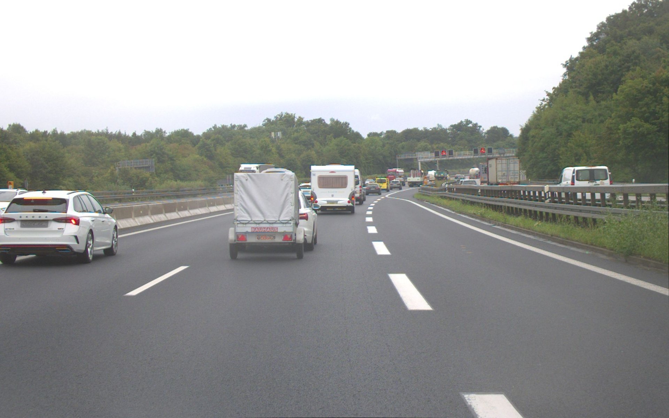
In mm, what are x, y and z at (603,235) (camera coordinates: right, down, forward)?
(6447, 726, 28354)

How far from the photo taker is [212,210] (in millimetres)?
62763

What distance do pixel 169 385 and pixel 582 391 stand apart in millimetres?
3127

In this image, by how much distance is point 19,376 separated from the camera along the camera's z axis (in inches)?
377

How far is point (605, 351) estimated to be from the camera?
1091 cm

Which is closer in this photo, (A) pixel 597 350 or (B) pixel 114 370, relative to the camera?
(B) pixel 114 370

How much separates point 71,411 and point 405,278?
1196 centimetres

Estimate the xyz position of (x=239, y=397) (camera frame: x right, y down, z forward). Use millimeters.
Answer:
(-668, 1388, 8654)

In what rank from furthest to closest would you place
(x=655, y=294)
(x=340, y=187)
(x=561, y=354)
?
(x=340, y=187), (x=655, y=294), (x=561, y=354)

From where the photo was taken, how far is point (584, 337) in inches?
474

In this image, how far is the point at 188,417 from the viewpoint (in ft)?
26.0

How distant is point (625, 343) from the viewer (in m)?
11.7

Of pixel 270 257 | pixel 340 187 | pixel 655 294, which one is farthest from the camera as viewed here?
pixel 340 187

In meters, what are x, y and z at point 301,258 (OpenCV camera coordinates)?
(-0.64, 1.09, 24.39)

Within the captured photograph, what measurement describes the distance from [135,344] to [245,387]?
8.86ft

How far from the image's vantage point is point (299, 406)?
8.35m

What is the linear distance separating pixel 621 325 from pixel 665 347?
1975 millimetres

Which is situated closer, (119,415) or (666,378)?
(119,415)

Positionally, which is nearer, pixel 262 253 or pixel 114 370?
pixel 114 370

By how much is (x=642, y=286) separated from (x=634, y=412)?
1042cm

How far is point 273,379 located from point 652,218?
16095mm

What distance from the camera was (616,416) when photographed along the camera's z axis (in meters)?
7.90

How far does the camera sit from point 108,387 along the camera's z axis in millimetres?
9166
